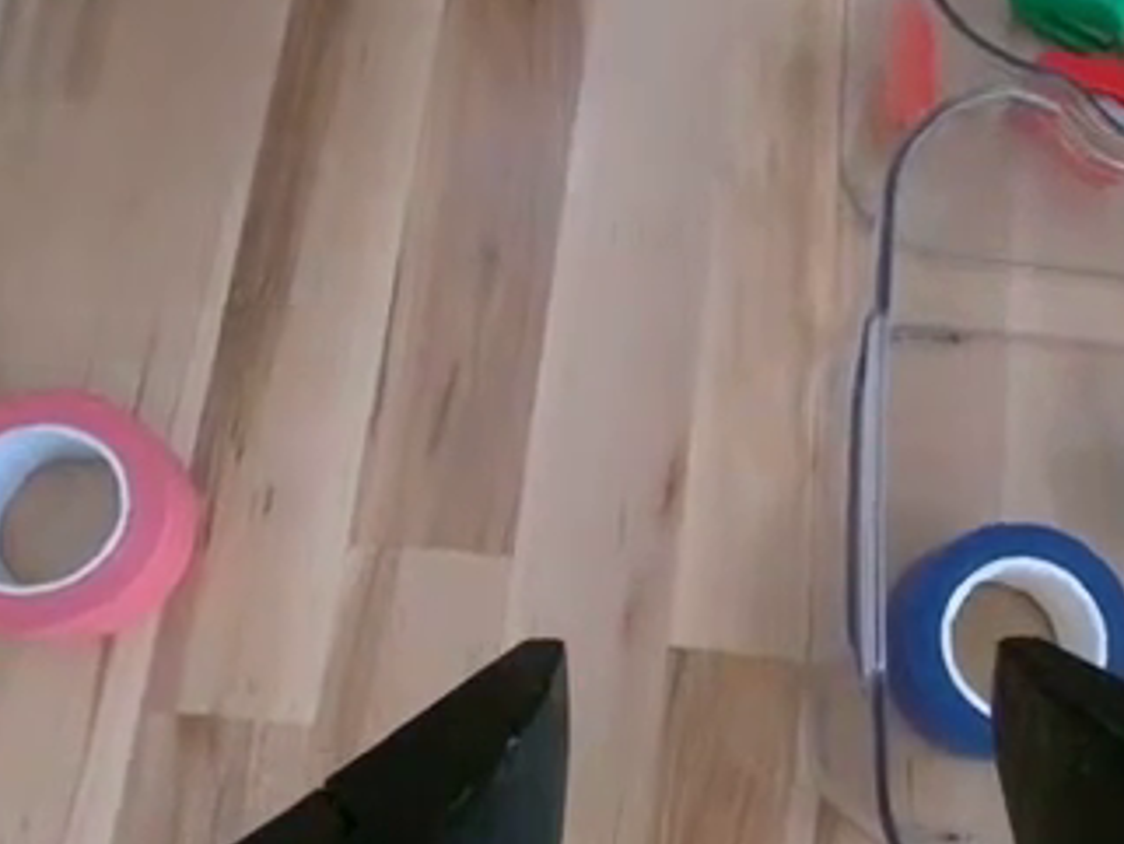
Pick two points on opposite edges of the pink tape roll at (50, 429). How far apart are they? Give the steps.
True size ~ 6.0 cm
Edge pixels: (52, 393), (52, 635)
Size in pixels = 635 - 393 = 242 px
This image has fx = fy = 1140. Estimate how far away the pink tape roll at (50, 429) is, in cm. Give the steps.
Depth = focal length * true size / size in pixels = 1140 * 6.0 / 242 = 28.3 cm
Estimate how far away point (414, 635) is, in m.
0.30
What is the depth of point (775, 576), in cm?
31.6
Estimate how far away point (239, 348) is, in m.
0.31
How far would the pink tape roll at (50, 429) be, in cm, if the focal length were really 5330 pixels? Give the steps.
Depth = focal length * true size / size in pixels = 5330 * 6.0 / 242 = 132.1 cm
